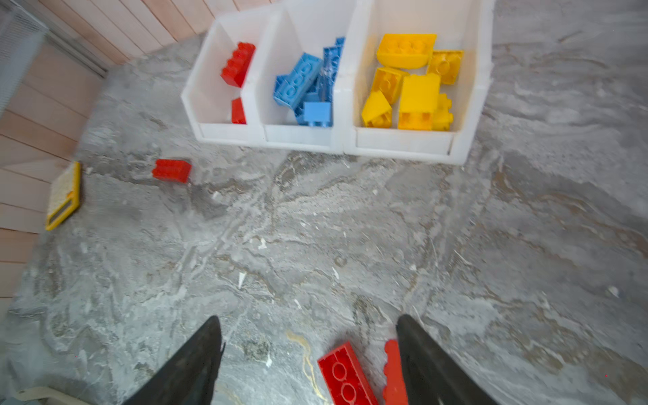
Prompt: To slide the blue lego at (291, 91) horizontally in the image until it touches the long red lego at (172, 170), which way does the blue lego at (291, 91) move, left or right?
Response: left

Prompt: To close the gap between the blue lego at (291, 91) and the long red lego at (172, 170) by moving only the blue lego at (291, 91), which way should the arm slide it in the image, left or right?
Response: left

